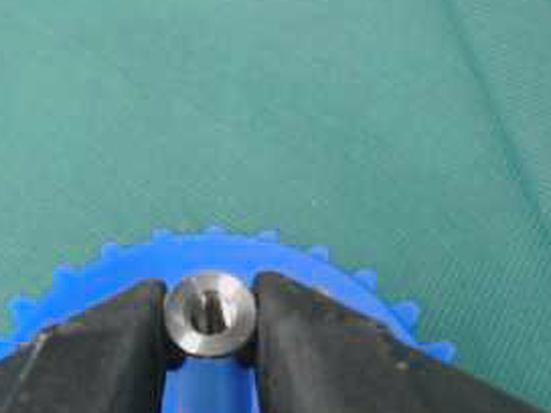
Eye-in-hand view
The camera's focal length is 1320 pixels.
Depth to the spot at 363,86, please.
I'd estimate 0.276 m.
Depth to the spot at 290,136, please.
I'd estimate 0.269 m.
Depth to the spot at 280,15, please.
I'd estimate 0.287 m.
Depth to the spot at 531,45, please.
I'd estimate 0.283 m.
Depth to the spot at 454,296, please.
I'd estimate 0.248 m.
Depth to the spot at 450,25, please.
I'd estimate 0.285 m.
